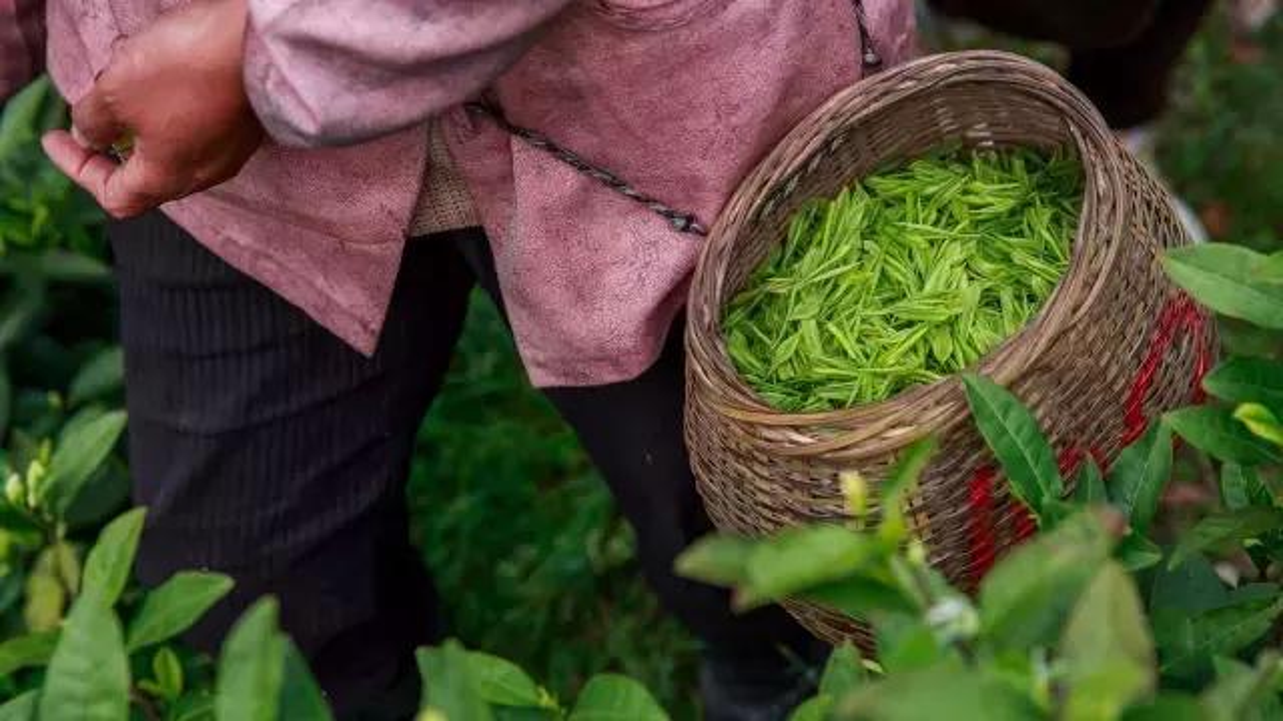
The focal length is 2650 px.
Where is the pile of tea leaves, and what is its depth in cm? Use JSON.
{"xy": [905, 279], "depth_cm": 156.1}
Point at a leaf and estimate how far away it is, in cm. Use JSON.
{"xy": [1015, 441], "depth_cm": 132.6}
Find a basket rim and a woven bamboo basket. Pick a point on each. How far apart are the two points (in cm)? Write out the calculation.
Basket rim: pixel (999, 359), depth ~ 142.0 cm
Woven bamboo basket: pixel (1047, 365), depth ~ 142.0 cm
Difference in the image plane ~ 2.6 cm
Depth difference = 142.0 - 142.0 = 0.0 cm
Distance = sqrt(difference in the image plane**2 + depth difference**2) = sqrt(2.6**2 + 0.0**2) = 2.6 cm
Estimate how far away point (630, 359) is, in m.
1.56
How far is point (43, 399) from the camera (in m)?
1.94
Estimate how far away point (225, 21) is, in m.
1.39
